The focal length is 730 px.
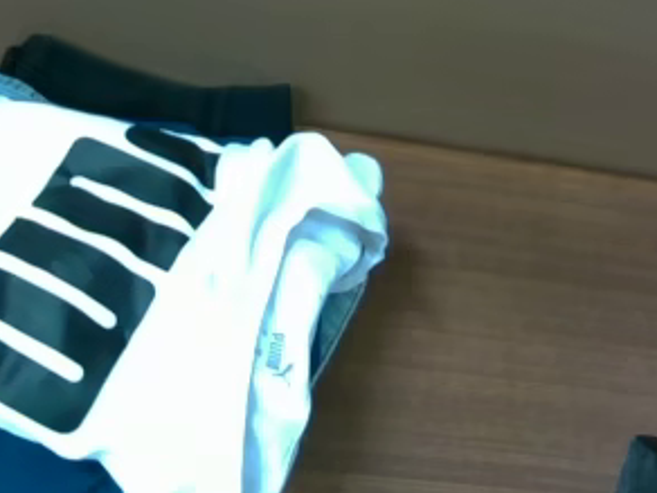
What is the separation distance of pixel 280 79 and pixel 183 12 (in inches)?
3.30

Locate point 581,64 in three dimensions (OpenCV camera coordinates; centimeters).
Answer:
(15.6, -11.4, 46.1)

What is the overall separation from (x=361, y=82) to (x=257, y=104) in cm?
7.3

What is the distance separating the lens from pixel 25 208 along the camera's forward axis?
34.9cm

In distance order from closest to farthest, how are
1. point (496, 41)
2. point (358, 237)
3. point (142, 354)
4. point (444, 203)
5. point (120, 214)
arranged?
point (142, 354) < point (120, 214) < point (358, 237) < point (496, 41) < point (444, 203)

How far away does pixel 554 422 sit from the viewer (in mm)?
463

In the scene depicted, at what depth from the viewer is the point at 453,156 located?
549 mm

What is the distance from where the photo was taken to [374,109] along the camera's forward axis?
526 mm

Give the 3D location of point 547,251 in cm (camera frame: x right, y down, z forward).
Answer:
(15.0, 0.3, 51.9)

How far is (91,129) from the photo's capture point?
0.377m

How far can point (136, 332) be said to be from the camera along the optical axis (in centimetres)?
32.7

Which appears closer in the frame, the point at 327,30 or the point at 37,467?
the point at 37,467

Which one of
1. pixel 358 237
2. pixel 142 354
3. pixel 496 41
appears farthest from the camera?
pixel 496 41

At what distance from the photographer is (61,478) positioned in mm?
323

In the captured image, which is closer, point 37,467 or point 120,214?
point 37,467

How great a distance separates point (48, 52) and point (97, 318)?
0.253 m

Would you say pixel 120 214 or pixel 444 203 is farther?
pixel 444 203

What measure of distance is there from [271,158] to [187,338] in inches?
4.05

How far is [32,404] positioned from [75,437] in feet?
0.077

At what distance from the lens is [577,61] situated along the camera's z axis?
0.460 meters

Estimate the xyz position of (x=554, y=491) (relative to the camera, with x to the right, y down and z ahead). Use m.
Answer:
(0.130, 0.142, 0.443)

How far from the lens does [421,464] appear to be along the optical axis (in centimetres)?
44.2

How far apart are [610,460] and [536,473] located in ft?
0.155
